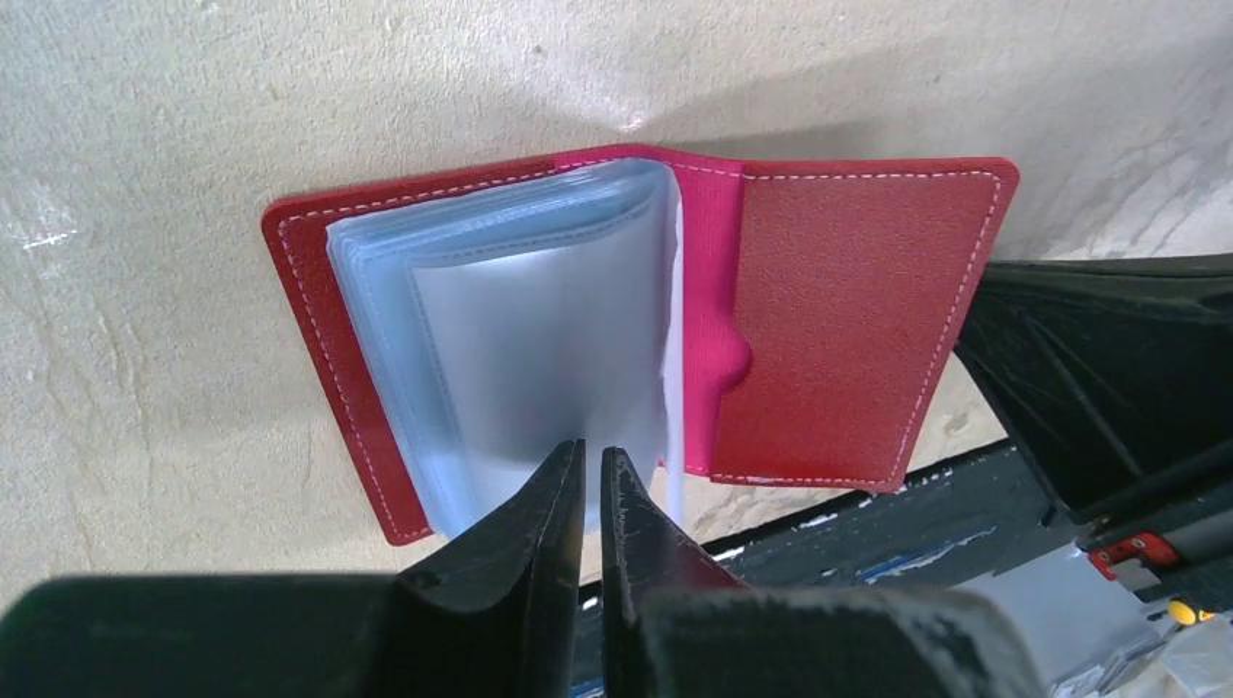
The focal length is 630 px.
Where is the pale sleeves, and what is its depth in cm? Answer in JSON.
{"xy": [524, 320], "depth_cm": 13.1}
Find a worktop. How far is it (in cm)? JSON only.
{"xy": [146, 117], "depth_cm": 10.4}
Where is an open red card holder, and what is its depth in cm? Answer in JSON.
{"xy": [858, 320], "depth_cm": 15.4}
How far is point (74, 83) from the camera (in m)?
0.098
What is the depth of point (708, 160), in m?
0.136
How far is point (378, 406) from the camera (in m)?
0.148
